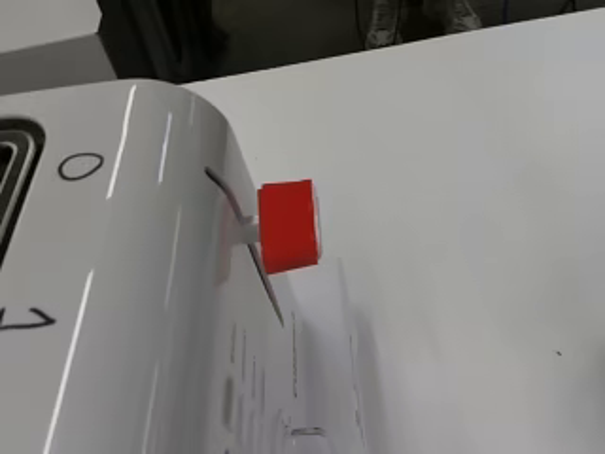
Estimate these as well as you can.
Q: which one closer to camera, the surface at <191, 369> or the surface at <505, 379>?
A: surface at <191, 369>
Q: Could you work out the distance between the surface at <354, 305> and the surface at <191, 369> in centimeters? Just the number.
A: 25.9
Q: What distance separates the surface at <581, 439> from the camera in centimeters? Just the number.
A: 32.3
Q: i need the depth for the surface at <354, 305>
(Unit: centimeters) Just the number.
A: 39.7
